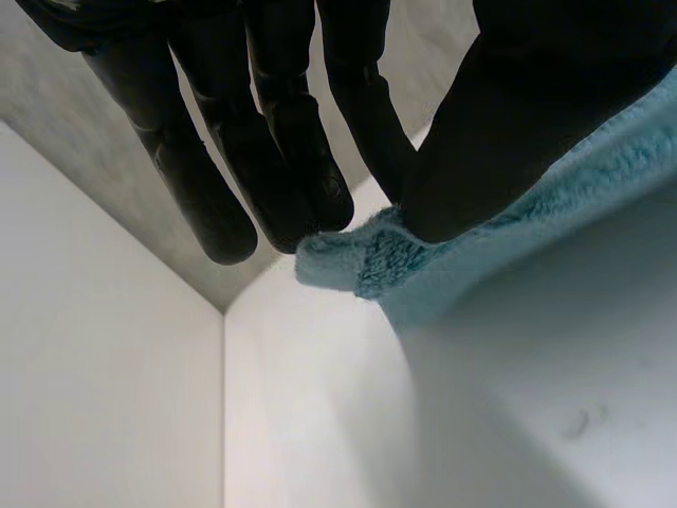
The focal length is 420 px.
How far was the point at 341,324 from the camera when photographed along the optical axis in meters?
0.448

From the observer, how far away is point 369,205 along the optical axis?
65.3cm

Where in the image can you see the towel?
(360, 259)

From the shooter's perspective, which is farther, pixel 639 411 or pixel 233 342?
pixel 233 342

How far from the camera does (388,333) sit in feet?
1.245

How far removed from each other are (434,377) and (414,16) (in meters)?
0.615

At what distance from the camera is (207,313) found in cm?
67.9

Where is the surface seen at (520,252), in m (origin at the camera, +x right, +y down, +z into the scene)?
(0.141, -0.004, 0.322)

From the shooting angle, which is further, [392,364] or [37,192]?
[37,192]

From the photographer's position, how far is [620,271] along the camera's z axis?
0.263 meters

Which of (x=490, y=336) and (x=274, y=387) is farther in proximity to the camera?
(x=274, y=387)

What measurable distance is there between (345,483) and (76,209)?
1.696 ft

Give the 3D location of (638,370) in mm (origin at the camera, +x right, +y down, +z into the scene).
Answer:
(156, 59, 215)

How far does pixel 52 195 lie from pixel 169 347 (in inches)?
10.24

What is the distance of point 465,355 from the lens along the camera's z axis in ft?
0.979

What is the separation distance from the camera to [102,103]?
1.988 feet

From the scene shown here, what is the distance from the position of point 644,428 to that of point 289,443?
0.885 ft

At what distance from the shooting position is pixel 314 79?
26.39 inches
